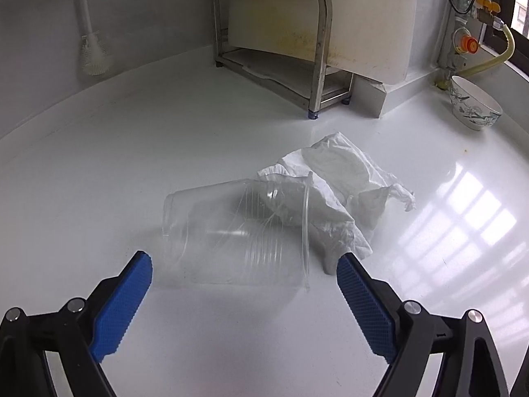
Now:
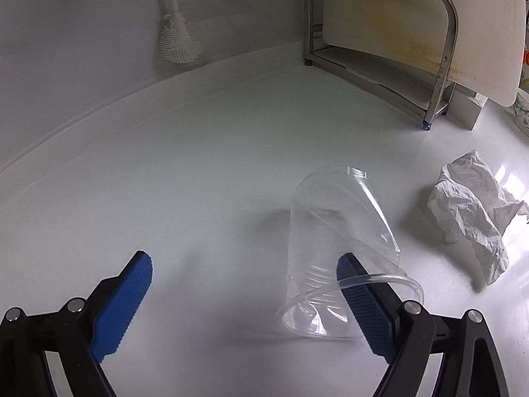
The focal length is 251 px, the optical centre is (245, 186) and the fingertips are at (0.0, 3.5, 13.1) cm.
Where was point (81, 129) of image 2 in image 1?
[21, 132]
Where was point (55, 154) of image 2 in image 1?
[4, 153]
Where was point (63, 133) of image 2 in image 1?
[9, 136]
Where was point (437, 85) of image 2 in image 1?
[315, 72]
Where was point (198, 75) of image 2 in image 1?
[113, 83]
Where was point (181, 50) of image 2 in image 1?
[94, 64]
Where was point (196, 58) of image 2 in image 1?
[107, 70]
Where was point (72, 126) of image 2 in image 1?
[16, 130]
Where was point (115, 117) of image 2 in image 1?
[47, 121]
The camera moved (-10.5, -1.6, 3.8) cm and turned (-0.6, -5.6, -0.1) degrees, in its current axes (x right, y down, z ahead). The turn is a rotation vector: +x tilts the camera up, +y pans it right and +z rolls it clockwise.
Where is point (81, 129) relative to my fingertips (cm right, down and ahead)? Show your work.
Same point in image 1: (21, 132)
Lens distortion: too large to triangulate
Depth ≈ 24.1 cm
Right of the camera ≈ -19.0 cm
Down from the camera ≈ -6.6 cm
From the fingertips = (right, down, depth) - fingertips = (-19.0, -6.6, 24.1) - (0.0, 3.5, 13.1) = (-19.0, -10.1, 11.0) cm
Between the fingers? no
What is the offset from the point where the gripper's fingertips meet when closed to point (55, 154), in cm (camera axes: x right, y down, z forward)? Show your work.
Same point in image 1: (4, 153)
Lens distortion: too large to triangulate
Depth ≈ 23.4 cm
Right of the camera ≈ -22.5 cm
Down from the camera ≈ -3.7 cm
From the fingertips = (right, down, depth) - fingertips = (-22.5, -3.7, 23.4) - (0.0, 3.5, 13.1) = (-22.5, -7.2, 10.3) cm
Between the fingers? no
